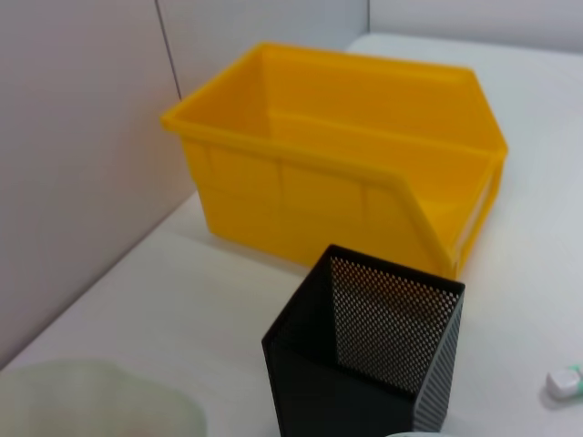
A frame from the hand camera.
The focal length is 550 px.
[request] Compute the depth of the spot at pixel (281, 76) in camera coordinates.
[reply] 19.2 inches
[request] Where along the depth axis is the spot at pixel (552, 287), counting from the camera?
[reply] 15.8 inches
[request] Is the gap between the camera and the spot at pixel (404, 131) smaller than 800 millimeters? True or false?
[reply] true
